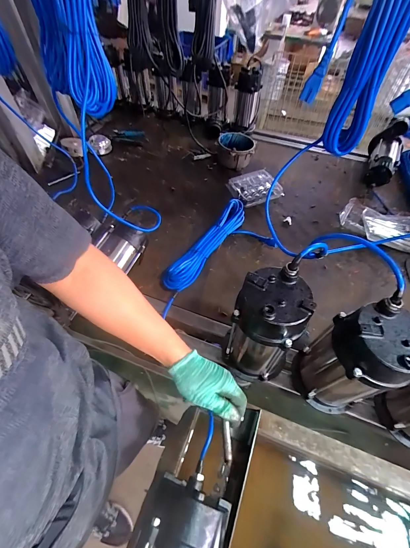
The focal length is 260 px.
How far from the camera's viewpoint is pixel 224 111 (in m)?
1.084

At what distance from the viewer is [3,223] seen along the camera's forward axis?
242mm

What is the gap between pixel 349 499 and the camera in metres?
0.580

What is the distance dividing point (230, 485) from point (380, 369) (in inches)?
13.09

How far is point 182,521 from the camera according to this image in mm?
353

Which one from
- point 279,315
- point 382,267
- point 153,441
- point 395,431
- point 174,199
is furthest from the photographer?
point 153,441

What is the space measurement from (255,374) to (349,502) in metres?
0.366

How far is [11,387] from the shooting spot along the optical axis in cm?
20.9

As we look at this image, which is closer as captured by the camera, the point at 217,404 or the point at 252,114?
the point at 217,404

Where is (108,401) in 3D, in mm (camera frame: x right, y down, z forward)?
(-168, 222, 448)

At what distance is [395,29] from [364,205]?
24.52 inches

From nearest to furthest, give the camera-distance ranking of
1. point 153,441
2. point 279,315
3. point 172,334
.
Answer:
point 279,315
point 172,334
point 153,441

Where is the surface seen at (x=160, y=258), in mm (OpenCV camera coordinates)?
(-143, -48, 817)

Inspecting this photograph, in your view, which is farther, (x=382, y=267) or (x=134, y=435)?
(x=382, y=267)

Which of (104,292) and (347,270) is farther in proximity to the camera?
(347,270)

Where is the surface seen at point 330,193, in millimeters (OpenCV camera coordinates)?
(468, -298, 956)

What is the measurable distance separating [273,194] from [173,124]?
610mm

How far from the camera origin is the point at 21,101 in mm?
911

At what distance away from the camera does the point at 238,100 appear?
1.070 m

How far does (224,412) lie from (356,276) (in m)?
0.562

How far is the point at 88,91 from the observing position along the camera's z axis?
0.512 metres

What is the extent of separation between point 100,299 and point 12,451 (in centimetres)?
20.4

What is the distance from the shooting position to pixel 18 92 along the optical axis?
35.45 inches
